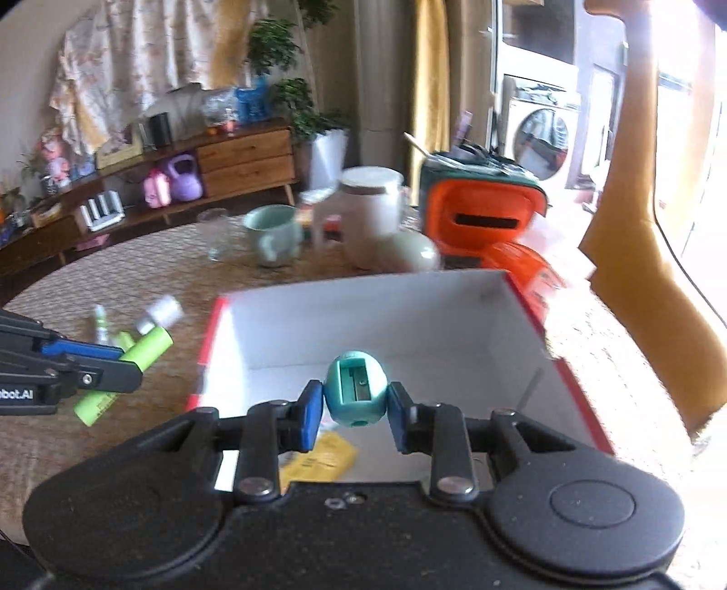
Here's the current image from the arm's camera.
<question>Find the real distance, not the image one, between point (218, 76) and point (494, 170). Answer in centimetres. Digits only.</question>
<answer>175.6</answer>
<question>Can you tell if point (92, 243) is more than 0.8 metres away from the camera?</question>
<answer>yes</answer>
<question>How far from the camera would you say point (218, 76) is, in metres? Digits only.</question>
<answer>1.413</answer>
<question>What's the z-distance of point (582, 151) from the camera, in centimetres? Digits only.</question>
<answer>176.3</answer>
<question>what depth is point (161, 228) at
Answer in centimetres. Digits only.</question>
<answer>177.2</answer>
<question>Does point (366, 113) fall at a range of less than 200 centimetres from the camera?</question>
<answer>yes</answer>
